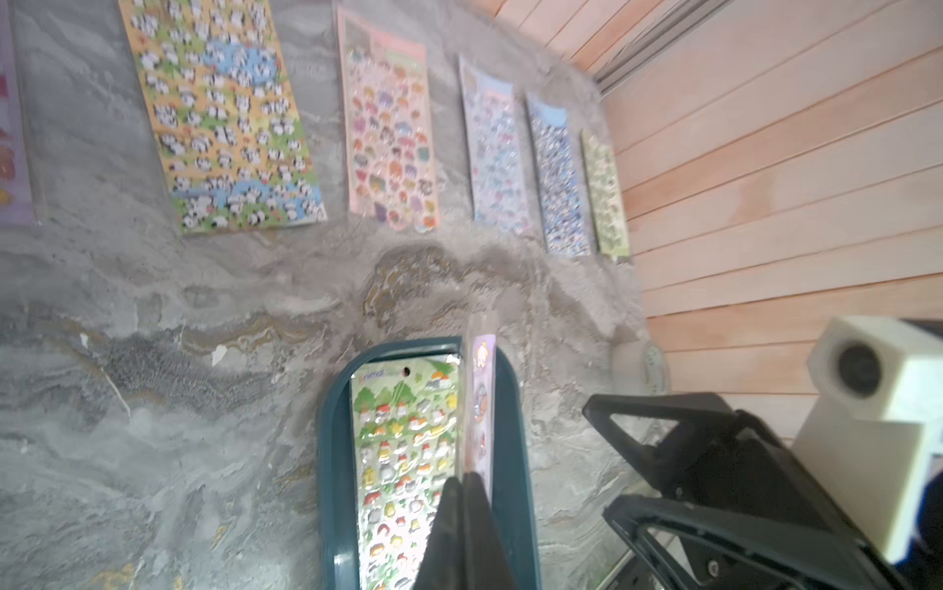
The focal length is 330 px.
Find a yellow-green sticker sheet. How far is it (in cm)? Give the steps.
Position in the image: (597, 152)
Edge pixels: (594, 136), (616, 257)
Apparent size = sqrt((616 - 594)^2 + (257 - 136)^2) = 123 px
True size: about 19.8 cm
Distance from the camera = focal length * true size / apparent size = 330 * 19.8 / 123 = 53.1 cm
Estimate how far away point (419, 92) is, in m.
0.351
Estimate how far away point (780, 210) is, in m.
0.486
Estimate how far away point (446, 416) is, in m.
0.292
